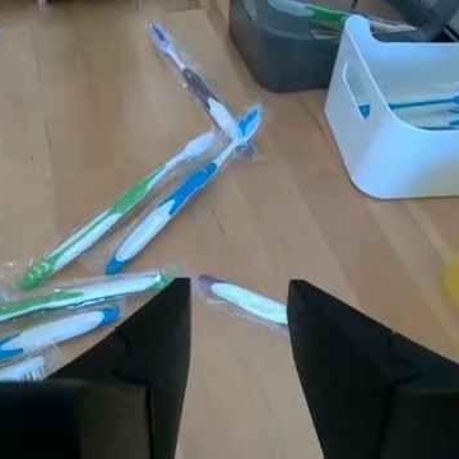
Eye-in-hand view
**Question:** The gripper tips — how far from the blue-and-white toothbrush at pixel (41, 337)? In centimetres, please.
**Answer:** Approx. 18.1 centimeters

